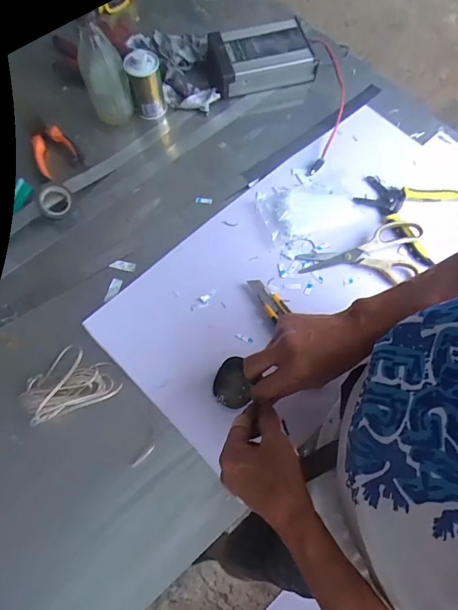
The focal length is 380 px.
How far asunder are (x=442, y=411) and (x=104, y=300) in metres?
0.454

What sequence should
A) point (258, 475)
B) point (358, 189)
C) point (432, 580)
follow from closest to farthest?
point (432, 580)
point (258, 475)
point (358, 189)

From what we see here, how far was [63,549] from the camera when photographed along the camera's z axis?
0.459m

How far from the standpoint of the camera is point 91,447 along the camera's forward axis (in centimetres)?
48.5

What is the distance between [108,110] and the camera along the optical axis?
67.1 centimetres

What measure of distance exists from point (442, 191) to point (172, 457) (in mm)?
568

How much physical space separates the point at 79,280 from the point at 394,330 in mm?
432

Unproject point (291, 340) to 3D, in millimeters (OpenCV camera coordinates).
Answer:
(61, 35, 371)

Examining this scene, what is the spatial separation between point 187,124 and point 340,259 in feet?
1.320

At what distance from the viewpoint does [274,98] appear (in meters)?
0.721

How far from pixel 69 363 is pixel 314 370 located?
334 mm

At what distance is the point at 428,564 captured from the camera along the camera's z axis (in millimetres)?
248

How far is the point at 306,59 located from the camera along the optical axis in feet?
2.266

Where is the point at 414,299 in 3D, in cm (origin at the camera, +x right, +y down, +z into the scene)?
(18.5, -0.5, 37.8)

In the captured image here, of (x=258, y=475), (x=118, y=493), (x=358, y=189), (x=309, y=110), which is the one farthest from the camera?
(x=309, y=110)

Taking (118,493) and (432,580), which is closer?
(432,580)

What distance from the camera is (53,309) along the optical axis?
52.3 cm

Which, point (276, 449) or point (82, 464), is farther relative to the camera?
point (82, 464)

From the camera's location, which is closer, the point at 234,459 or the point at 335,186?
the point at 234,459

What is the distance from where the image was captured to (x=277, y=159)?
70.4cm

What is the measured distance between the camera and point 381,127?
663 millimetres

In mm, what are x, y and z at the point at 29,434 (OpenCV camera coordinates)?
(-258, 168, 487)

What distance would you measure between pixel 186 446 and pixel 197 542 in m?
0.108
